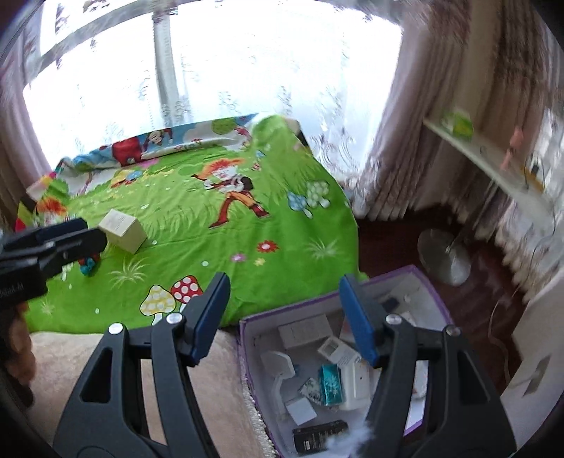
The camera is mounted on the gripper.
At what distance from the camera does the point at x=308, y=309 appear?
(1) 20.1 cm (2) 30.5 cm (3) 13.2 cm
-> (2)
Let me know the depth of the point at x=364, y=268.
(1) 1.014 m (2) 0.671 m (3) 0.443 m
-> (1)
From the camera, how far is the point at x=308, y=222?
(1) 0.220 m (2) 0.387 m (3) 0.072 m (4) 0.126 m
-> (2)
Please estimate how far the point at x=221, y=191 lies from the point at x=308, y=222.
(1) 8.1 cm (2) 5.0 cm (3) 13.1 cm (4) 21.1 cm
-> (4)
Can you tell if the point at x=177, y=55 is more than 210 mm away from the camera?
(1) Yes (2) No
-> (1)
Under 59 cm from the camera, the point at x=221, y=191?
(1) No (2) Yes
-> (2)
